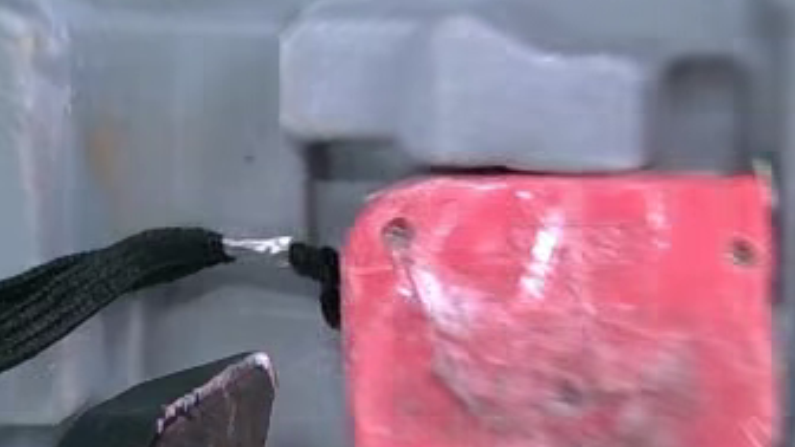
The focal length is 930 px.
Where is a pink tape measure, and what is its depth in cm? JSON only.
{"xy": [569, 377], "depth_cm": 10.9}
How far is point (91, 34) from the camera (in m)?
0.120
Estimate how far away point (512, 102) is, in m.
0.123
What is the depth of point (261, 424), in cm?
10.2
